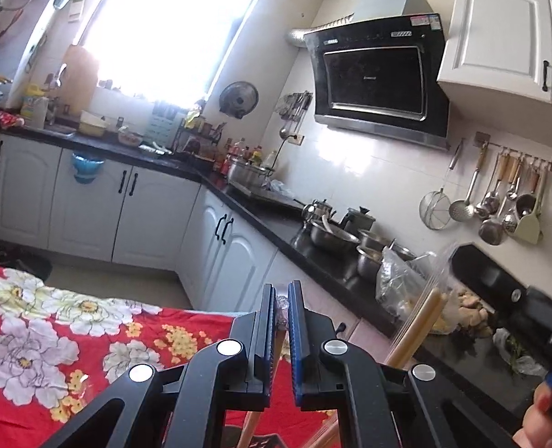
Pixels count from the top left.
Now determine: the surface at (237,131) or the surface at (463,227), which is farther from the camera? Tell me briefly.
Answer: That would be the surface at (237,131).
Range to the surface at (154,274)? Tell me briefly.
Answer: Around 1.632 m.
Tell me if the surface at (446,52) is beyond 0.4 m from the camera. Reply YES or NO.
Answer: YES
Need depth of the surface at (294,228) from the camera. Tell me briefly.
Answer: The depth is 1.091 m.
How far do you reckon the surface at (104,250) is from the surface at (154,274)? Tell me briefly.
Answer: ~0.362 m
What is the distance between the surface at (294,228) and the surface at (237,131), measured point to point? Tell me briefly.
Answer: Close to 1.300 m.
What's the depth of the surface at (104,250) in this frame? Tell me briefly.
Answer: 1.408 m from the camera.
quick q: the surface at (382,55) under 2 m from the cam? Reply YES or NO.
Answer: YES
